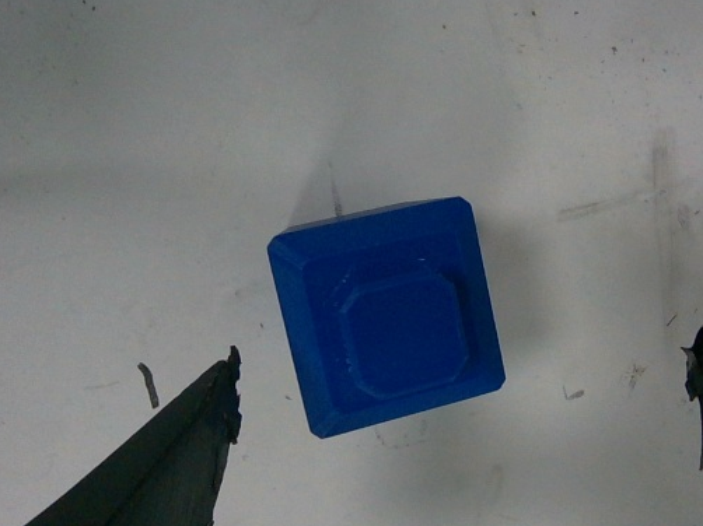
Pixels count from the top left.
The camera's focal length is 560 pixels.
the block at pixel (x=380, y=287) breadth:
0.044 m
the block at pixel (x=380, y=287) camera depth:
0.105 m
